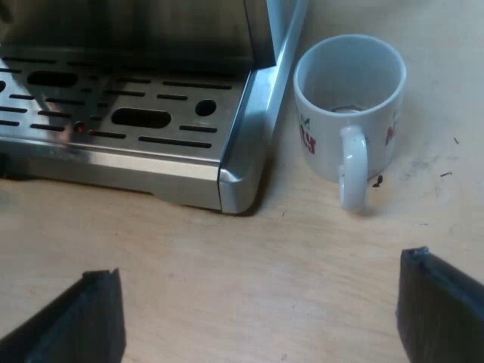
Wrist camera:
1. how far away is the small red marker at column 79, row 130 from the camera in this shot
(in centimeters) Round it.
Roughly 42 centimeters from the viewpoint.
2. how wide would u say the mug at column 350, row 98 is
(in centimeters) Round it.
It's about 8 centimeters across.
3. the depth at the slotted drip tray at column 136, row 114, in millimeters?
The depth is 418 millimeters.
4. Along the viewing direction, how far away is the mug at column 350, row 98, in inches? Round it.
16 inches from the camera.
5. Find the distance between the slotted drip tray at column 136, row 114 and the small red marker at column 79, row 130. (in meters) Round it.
Just about 0.05 meters.
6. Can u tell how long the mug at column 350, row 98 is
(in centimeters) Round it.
I'd say 12 centimeters.
